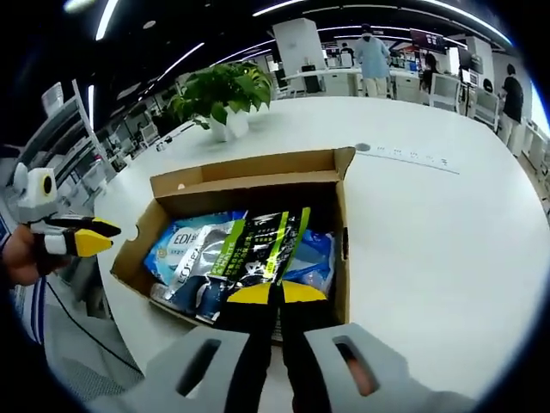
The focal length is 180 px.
What's the camera's distance to the potted plant at (225,95) in cm? Digits only. 47.3
How far would I have to move to get from the black-and-green pouch at (258,249) to the potted plant at (225,95) in a straight line in cm? Digits only. 50.7
What's the depth to the box at (342,249) in cm? Digits only. 13.2
Note to self: check how much farther the surface at (145,180) is from the camera than the white worktop at (430,224). Measure in cm. Digits only. 44.0
